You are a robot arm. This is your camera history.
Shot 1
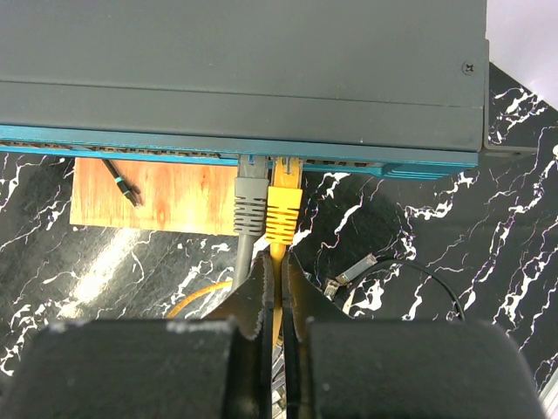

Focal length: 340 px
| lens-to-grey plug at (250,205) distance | 13.1 cm |
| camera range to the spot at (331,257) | 44.6 cm |
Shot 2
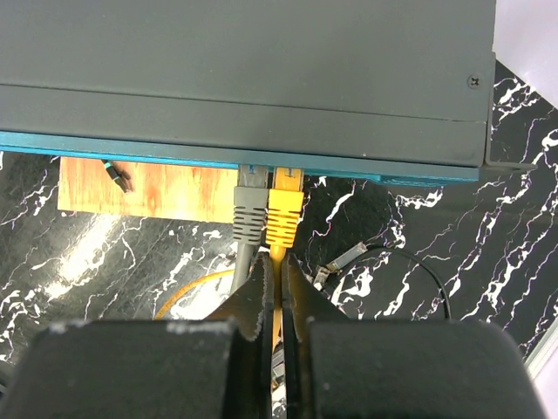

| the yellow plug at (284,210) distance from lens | 13.1 cm |
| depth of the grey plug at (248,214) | 13.2 cm |
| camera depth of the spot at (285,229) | 13.3 cm |
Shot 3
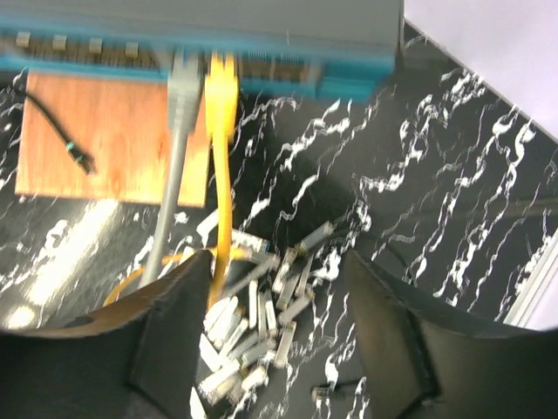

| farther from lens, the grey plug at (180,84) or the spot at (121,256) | the spot at (121,256) |
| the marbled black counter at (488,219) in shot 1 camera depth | 45.5 cm |
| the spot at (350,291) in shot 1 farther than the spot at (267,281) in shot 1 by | 32.7 cm |
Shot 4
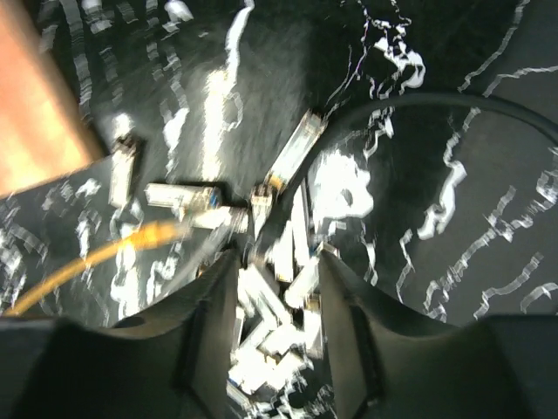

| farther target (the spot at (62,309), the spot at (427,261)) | the spot at (62,309) |
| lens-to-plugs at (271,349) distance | 29.2 cm |
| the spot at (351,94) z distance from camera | 18.9 cm |
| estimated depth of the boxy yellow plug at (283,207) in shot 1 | 13.0 cm |
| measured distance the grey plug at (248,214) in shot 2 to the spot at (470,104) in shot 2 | 9.0 cm |
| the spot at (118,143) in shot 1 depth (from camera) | 12.3 cm |
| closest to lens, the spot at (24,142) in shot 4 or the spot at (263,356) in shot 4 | the spot at (24,142) in shot 4 |
